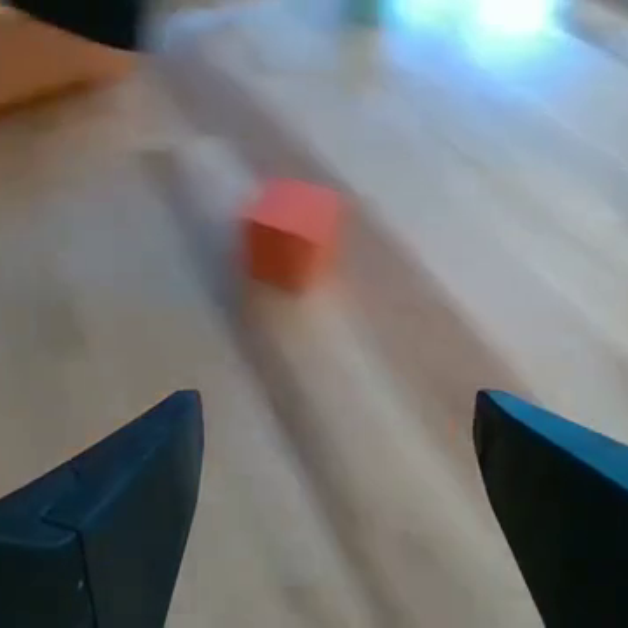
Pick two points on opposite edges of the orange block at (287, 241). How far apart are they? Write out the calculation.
Actual size ≈ 4.1 cm
Opposite edges: (279, 286), (300, 182)
Size in pixels = sqrt((300 - 279)^2 + (286 - 182)^2) = 106 px
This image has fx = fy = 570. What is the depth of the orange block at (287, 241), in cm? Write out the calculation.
Distance from the camera = focal length * actual size / size in pixels = 570 * 4.1 / 106 = 22.0 cm
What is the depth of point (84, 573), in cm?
6.0
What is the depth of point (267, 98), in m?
0.33
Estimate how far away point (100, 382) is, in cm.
19.6
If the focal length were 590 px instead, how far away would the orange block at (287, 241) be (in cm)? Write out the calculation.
Distance from the camera = focal length * actual size / size in pixels = 590 * 4.1 / 106 = 22.8 cm
